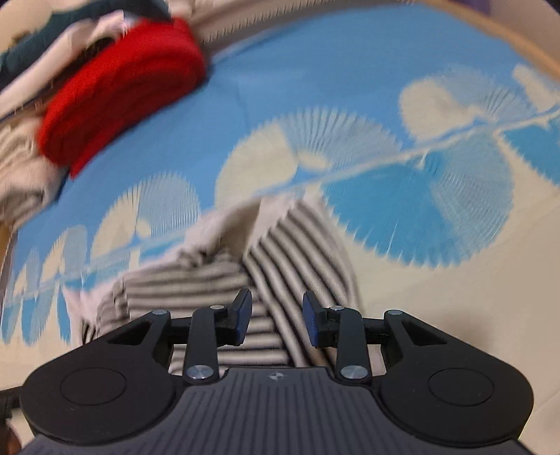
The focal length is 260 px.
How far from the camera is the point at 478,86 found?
0.309 m

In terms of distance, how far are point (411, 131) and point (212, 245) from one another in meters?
0.308

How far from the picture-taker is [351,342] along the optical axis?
72 millimetres

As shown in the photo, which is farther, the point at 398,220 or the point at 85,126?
the point at 85,126

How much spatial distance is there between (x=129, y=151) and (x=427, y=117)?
2.186ft

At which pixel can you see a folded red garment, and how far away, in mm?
(123, 95), 540 mm

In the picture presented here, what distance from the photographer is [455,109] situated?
0.307m

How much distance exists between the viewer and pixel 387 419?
41 mm

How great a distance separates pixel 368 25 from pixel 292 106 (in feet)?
1.401

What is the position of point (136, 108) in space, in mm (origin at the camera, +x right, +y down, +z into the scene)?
(-397, -357, 604)

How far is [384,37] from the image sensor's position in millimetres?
466

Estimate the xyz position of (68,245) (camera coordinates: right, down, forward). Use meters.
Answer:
(-0.516, 0.025, 0.501)

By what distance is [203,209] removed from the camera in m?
0.380

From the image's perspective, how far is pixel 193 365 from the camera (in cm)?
5.9

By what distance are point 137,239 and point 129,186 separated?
16.6 centimetres

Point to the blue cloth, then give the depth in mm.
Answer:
(315,70), 466 mm

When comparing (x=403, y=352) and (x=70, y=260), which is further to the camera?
(x=70, y=260)

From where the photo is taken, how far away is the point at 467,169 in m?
0.261

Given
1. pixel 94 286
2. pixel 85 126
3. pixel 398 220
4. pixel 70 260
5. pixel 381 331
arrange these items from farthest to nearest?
pixel 85 126, pixel 70 260, pixel 94 286, pixel 398 220, pixel 381 331
